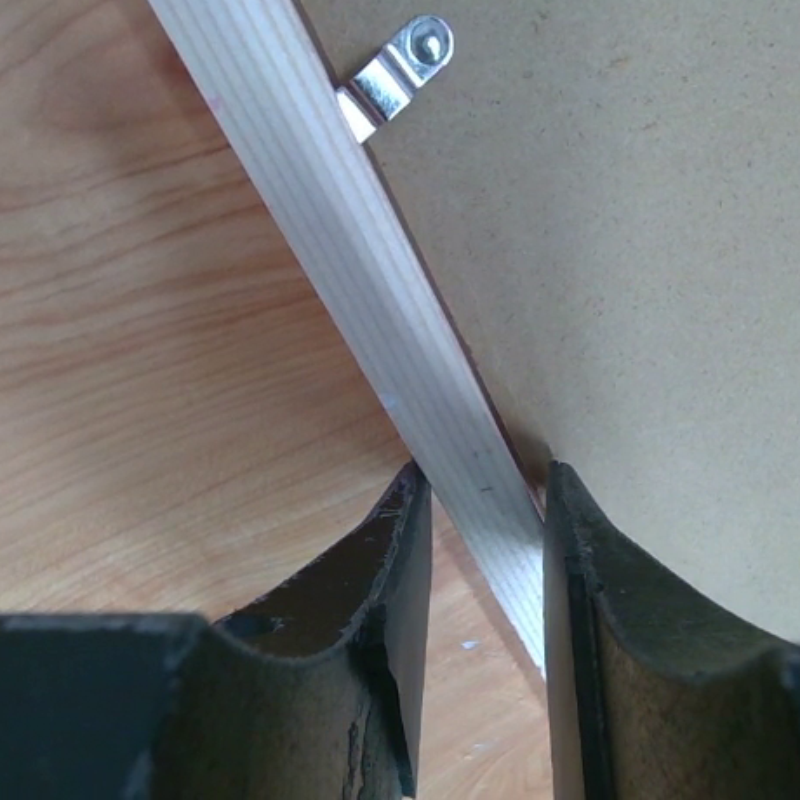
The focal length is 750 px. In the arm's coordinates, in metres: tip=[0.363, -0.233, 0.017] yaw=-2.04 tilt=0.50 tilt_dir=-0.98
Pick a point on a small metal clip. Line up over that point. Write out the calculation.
Small metal clip: pixel (413, 56)
Where the gripper would land: (488, 477)
Offset right in the image ≈ -0.013 m
Offset up in the image ≈ 0.076 m
Image right, in the arm's axes = (cos(yaw), sin(yaw)) = (cos(-2.04), sin(-2.04)) = (-0.452, -0.892)
Image up, in the arm's axes = (-sin(yaw), cos(yaw)) = (0.892, -0.452)
Move = offset right × image right + offset up × image up = -0.013 × (-0.452, -0.892) + 0.076 × (0.892, -0.452) = (0.074, -0.023) m
Target = tip + move = (0.363, -0.233) + (0.074, -0.023) = (0.437, -0.256) m
Distance to move = √(0.074² + (-0.023)²) = 0.077 m
Lined up to begin with (within 0.02 m)? 0.077 ≥ 0.02, so no
